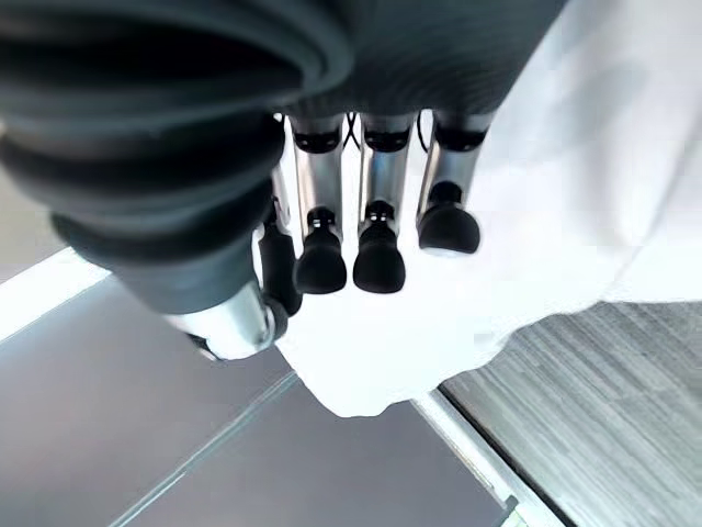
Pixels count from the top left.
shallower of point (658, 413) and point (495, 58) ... Point (495, 58).
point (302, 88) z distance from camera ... 60 mm.
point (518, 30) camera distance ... 67 mm.
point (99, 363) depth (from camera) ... 1085 mm.
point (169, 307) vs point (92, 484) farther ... Point (92, 484).
